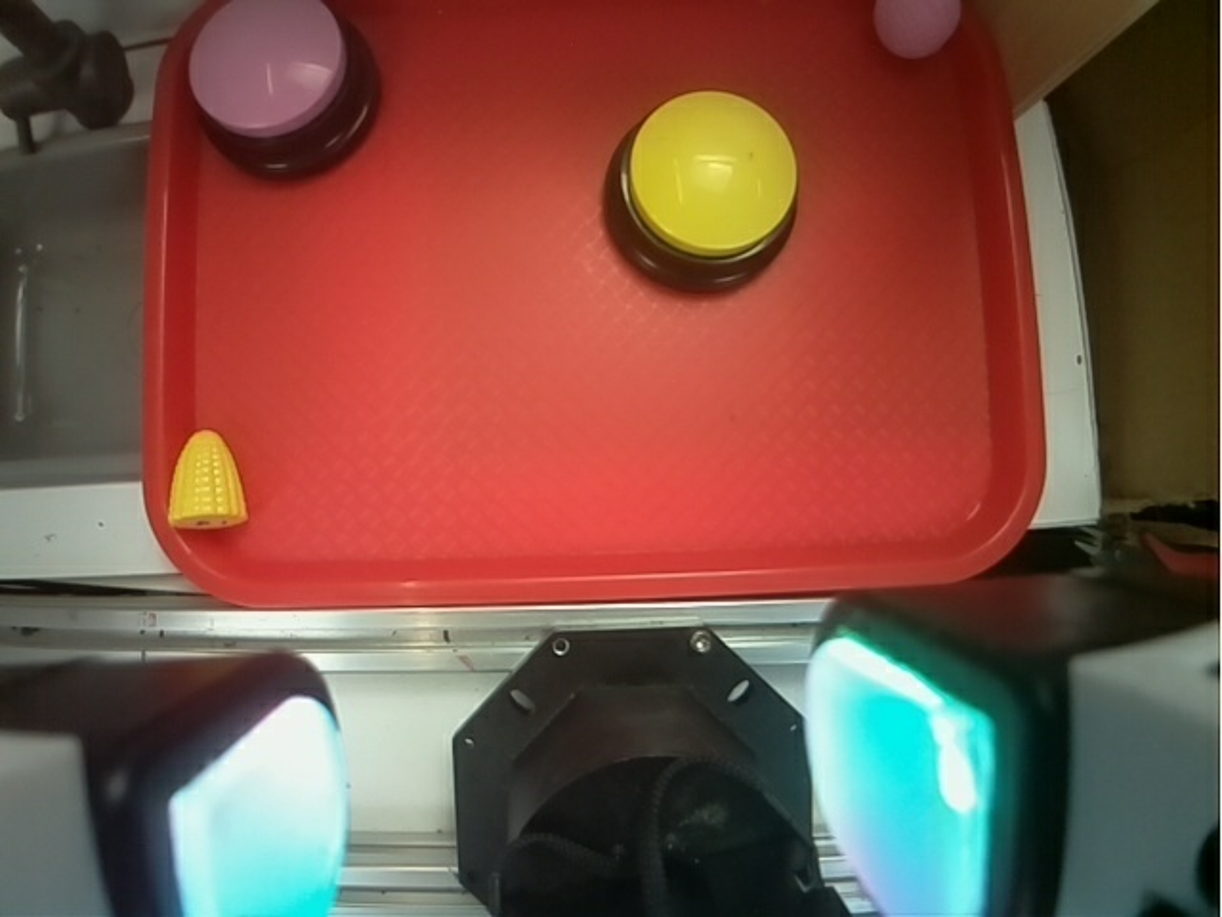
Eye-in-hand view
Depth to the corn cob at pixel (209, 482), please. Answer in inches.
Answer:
12in
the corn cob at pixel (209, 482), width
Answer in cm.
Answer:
3cm
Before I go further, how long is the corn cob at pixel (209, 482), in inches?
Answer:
2in
